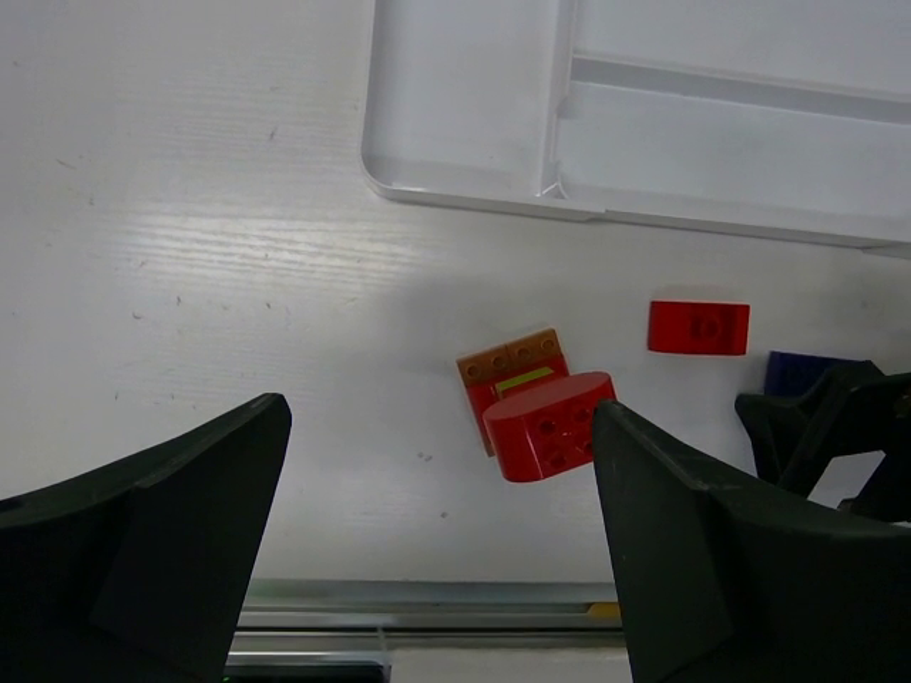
Q: Relative to the TCP, is the red lego @ column 693, row 327 off to the right?
A: yep
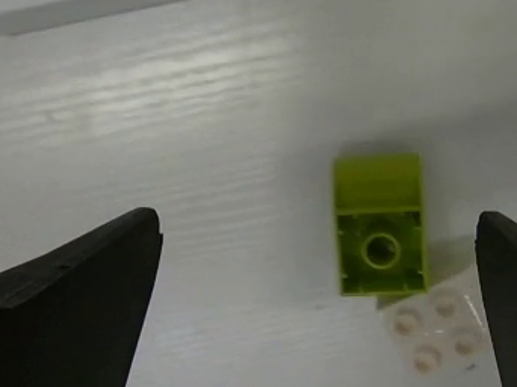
Q: Relative to the TCP, is the lime green lego @ column 383, row 259 off to the right?
A: yep
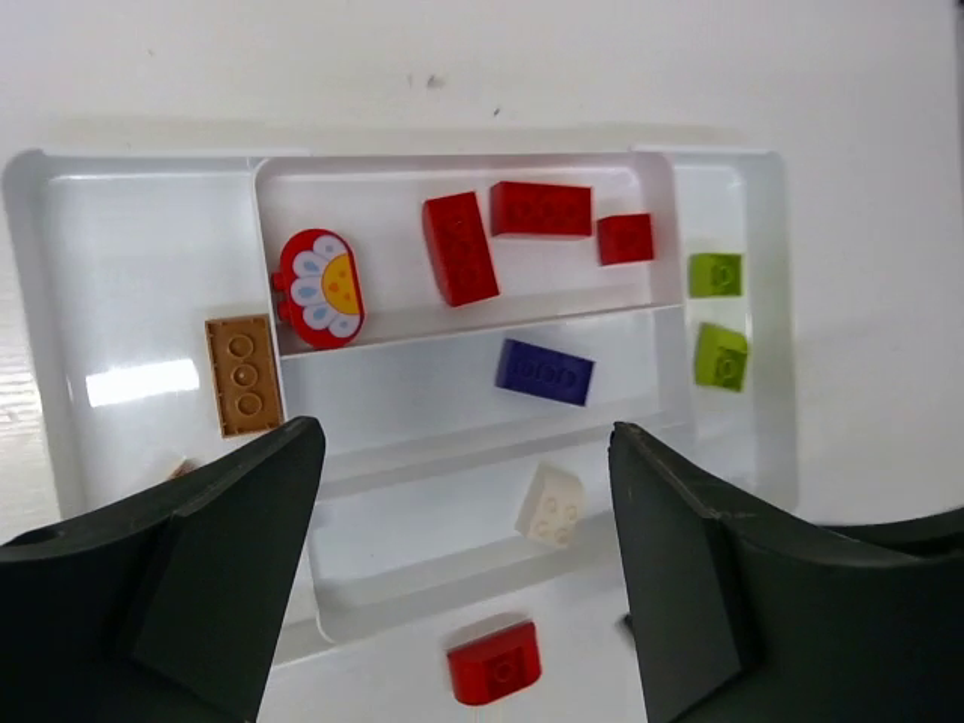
Q: Relative to the TCP, is the blue brick @ column 533, row 369 off to the right?
A: yep
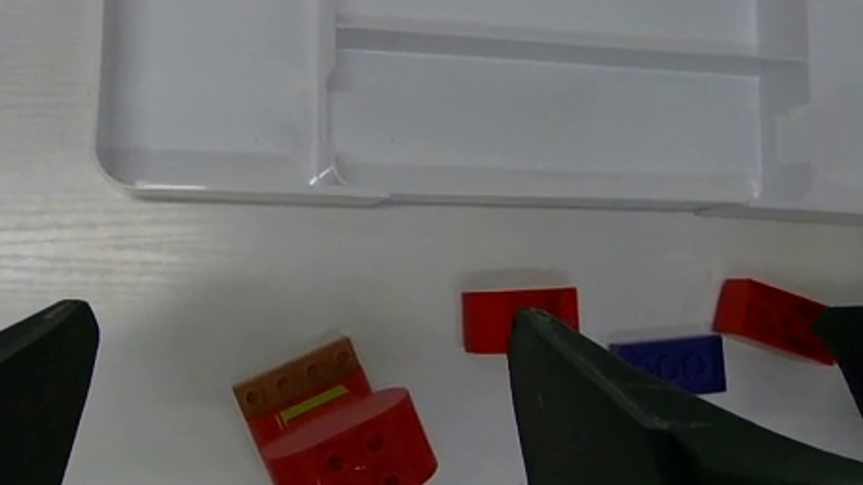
Q: Relative to the TCP, is the small red lego @ column 342, row 444 off to the right?
A: yep
